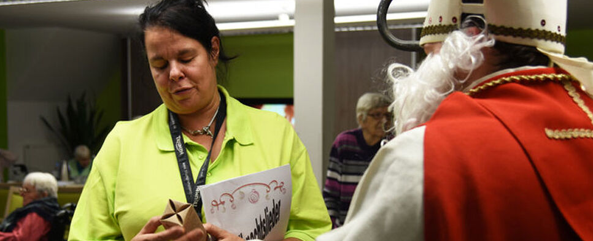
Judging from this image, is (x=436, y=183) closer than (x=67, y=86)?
Yes

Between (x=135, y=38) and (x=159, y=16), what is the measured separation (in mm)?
299

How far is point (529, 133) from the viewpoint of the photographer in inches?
33.3

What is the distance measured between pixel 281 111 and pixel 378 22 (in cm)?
901

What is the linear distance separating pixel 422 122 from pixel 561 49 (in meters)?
0.23

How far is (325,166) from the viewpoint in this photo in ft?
17.0

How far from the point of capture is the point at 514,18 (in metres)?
0.96

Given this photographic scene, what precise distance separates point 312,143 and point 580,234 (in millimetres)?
4270

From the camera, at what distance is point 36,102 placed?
32.7 feet

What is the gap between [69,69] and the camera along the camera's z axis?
10.2m

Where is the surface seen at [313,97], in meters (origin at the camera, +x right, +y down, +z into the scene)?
(0.13, -0.18, 5.08)

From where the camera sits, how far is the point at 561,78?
0.96 metres

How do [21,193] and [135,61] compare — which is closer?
[21,193]

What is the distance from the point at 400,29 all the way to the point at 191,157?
26.6ft

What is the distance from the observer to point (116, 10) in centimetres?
771

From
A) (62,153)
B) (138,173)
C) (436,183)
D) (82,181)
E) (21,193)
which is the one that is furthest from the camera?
(62,153)

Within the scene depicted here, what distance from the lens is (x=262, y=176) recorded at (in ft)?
4.58

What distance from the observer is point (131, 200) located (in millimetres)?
1439

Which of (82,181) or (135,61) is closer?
(82,181)

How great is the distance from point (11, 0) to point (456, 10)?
483 cm

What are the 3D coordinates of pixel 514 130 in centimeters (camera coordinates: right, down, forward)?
(28, 1, 84)

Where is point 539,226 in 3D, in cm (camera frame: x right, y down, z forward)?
(30, 13, 81)

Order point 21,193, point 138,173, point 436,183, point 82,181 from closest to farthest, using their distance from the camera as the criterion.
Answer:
point 436,183 → point 138,173 → point 21,193 → point 82,181
